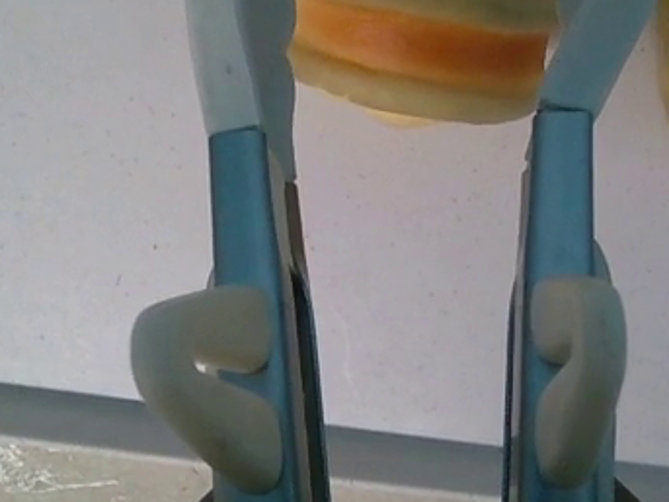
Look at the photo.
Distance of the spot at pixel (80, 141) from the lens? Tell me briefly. Estimated at 18.7 cm.
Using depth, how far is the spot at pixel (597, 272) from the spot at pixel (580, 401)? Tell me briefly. It comes to 1.4 cm.
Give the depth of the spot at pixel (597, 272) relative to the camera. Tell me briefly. The camera is 7.8 cm from the spot at pixel (597, 272).
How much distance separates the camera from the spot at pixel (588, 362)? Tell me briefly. Approximately 7.1 cm.
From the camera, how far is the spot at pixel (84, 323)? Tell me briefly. Roughly 20.4 cm from the viewpoint.
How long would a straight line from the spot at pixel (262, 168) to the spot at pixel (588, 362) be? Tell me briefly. ~4.0 cm
